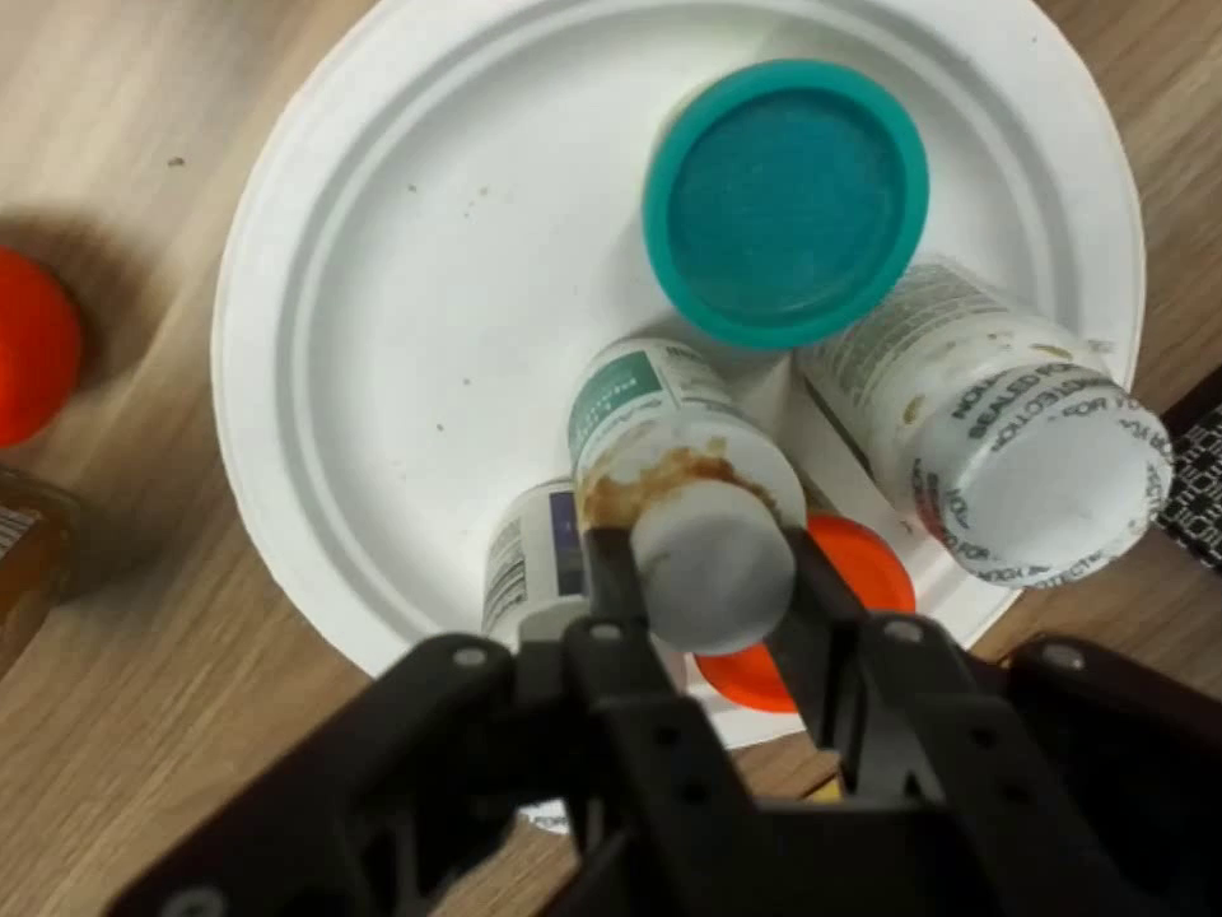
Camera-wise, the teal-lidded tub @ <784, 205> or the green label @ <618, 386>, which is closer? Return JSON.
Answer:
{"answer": "teal-lidded tub"}
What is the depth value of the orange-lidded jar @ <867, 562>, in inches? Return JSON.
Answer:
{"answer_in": 8.0}
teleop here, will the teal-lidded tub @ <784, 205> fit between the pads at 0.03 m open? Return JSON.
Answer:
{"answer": false}
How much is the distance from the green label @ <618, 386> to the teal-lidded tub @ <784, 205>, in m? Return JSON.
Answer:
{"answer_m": 0.050}
